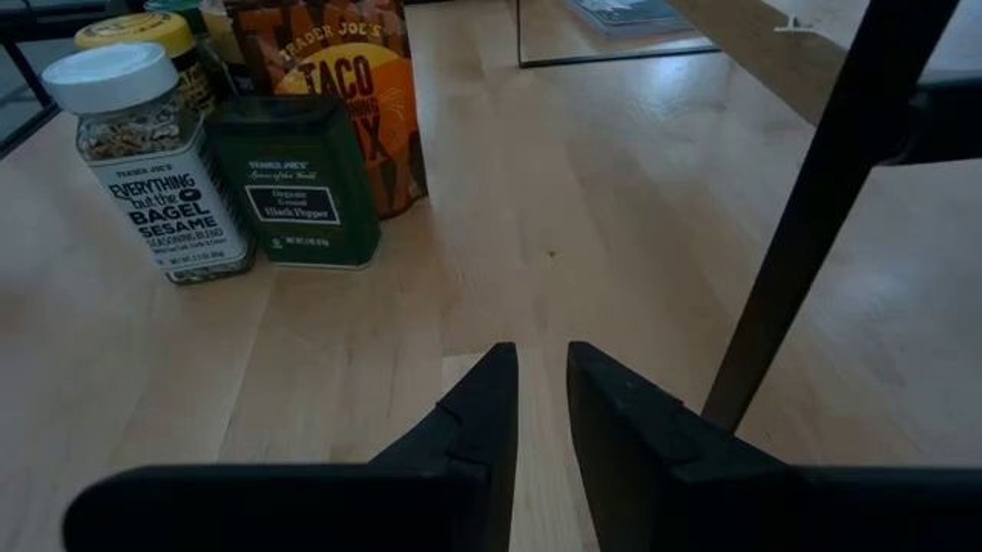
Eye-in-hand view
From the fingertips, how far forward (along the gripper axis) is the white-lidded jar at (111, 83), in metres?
0.108 m
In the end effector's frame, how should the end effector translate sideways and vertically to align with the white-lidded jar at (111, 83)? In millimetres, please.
159 mm to the left and 59 mm up
